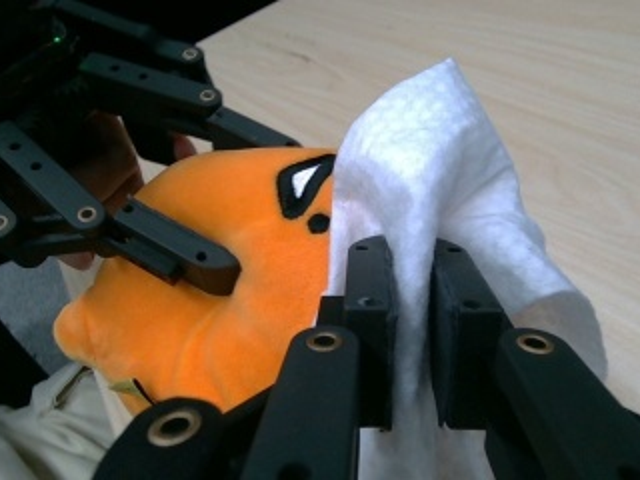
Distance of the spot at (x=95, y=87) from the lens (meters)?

It's 0.166 meters away.

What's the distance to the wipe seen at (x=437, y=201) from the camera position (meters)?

Roughly 0.091 meters from the viewpoint.

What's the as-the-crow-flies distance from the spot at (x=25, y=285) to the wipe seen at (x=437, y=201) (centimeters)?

The distance is about 173.4 centimeters.

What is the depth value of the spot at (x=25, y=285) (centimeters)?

Roughly 150.9 centimeters from the viewpoint.

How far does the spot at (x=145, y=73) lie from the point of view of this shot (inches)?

6.5 inches from the camera.

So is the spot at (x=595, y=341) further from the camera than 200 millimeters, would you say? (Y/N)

N.

